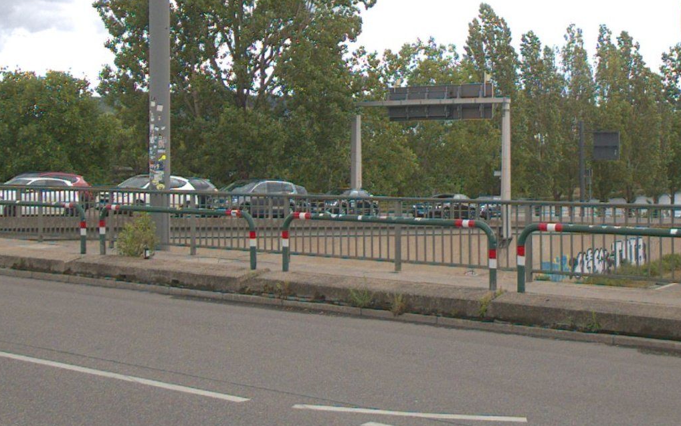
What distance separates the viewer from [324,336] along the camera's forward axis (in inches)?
414

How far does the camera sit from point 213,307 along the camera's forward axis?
12730mm

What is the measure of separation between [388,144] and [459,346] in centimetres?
6621

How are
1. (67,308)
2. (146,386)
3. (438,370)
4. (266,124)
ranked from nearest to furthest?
(146,386) → (438,370) → (67,308) → (266,124)

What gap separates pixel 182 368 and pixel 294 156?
54295 millimetres

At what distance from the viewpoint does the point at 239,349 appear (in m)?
9.64

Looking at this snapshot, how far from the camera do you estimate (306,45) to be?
61.7 m

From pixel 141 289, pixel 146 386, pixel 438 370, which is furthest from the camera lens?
pixel 141 289

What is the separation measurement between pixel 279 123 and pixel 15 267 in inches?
1869

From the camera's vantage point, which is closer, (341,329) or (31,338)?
(31,338)

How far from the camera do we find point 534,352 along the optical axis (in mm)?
9571

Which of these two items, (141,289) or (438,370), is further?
(141,289)

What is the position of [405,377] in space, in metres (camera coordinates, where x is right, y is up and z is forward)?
(0.50, -1.20, 8.35)

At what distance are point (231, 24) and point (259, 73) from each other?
5.30 meters

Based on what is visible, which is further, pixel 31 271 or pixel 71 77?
pixel 71 77

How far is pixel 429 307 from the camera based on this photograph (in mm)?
11437

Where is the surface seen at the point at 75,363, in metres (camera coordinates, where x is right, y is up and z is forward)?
(-2.17, -1.17, 8.95)

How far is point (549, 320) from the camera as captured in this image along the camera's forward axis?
1054cm

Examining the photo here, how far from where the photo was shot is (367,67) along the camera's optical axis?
79067 millimetres

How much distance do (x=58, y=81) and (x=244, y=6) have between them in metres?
17.5

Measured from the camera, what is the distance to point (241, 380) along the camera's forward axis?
819 centimetres

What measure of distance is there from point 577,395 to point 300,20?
55968 mm

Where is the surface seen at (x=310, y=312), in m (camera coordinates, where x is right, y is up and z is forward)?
(-0.34, -1.07, 12.33)
